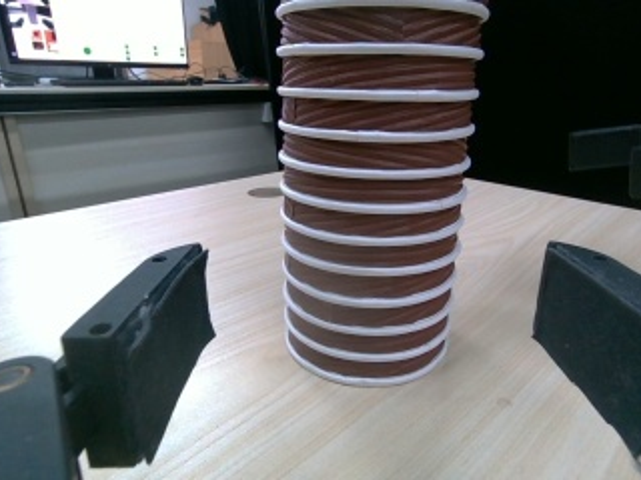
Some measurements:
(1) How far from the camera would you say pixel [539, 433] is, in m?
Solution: 0.175 meters
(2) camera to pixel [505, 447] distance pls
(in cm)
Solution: 16.8 centimeters
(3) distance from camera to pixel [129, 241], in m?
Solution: 0.378 meters
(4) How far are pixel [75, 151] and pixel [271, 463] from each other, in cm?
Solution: 141.6 centimeters
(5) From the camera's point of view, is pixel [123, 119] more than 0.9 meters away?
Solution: Yes
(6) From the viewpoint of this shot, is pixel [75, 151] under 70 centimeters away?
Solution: No
